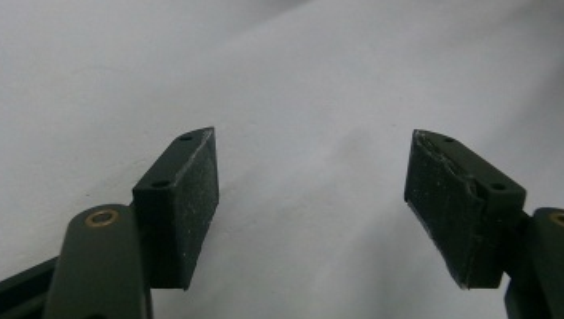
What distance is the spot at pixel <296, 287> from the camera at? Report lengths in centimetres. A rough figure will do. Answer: 11 centimetres
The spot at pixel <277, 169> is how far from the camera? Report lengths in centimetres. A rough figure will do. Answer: 13 centimetres
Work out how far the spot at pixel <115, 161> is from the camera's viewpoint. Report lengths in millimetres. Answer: 121 millimetres
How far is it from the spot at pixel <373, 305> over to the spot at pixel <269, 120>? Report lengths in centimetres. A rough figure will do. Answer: 8 centimetres
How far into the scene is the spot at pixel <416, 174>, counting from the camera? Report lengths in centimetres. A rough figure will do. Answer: 10 centimetres
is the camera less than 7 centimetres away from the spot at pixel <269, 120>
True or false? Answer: false
